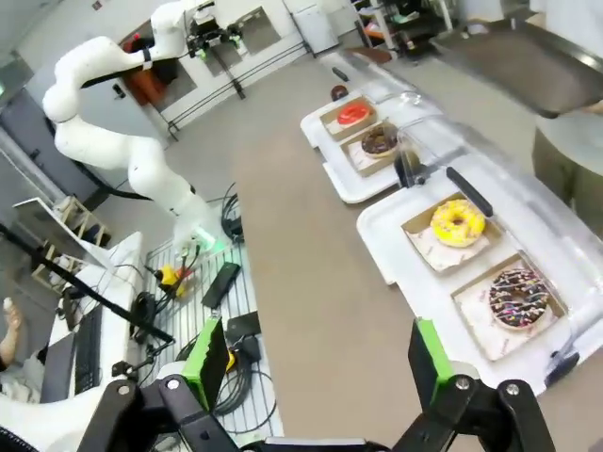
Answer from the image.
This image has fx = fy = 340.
**Question:** Tell me the distance from the camera to the spot at pixel (253, 43). Roughly is fine. Tell me briefly.
**Answer:** 385 cm or so.

**Question:** Taking 23 cm as the threshold, is the spot at pixel (529, 226) beyond it from the camera? Answer yes or no.
**Answer:** Yes.

**Question:** How far are the spot at pixel (347, 286) and the spot at pixel (253, 43) from each other? Roughly is fine. Answer in a sentence.
**Answer:** That's roughly 414 cm.

**Question:** In this picture, how far from the camera is the spot at pixel (225, 205)? Roughly is fine. Tell me briefly.
**Answer:** Depth: 119 cm.

**Question:** Tell me the depth offset from the spot at pixel (347, 286) to the spot at pixel (134, 226). Roughly is fine. Tell me briefly.
**Answer:** Looks like 244 cm.

**Question:** What distance separates the spot at pixel (61, 309) from the camera? Roughly is fine. Answer in a sentence.
**Answer:** It's roughly 121 cm from the lens.

**Question:** How much is the distance from the spot at pixel (134, 226) to the spot at pixel (369, 70)? Roughly is fine. Tell me briefly.
**Answer:** Roughly 295 cm in a straight line.

